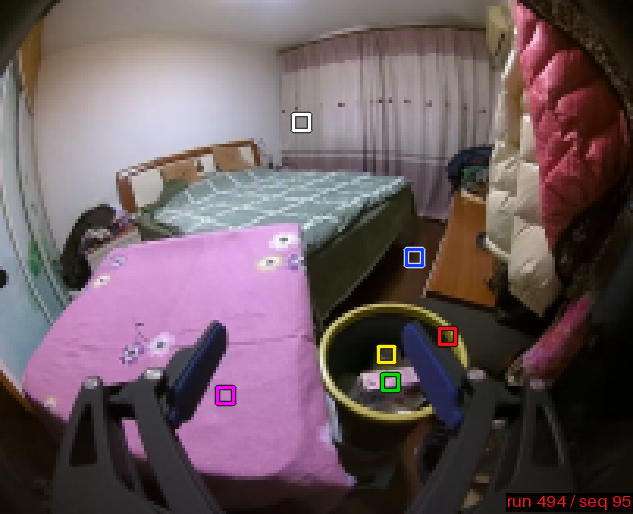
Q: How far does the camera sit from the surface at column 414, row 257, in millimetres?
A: 2049 mm.
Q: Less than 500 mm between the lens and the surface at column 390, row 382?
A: Yes.
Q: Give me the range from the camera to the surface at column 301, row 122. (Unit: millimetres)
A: 3216 mm.
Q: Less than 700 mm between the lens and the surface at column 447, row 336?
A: Yes.
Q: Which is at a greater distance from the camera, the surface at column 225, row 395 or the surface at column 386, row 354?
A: The surface at column 386, row 354.
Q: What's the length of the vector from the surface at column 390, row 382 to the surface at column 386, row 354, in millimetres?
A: 88 mm.
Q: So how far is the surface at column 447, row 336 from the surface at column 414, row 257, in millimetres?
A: 1833 mm.
